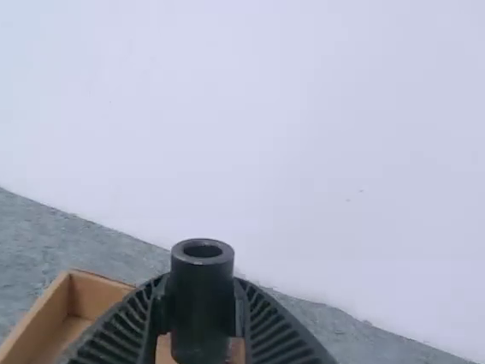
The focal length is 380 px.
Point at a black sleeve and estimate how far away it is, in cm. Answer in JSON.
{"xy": [202, 266], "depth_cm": 10.7}
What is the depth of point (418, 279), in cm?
42.0
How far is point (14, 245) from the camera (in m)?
0.355
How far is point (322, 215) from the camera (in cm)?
40.5
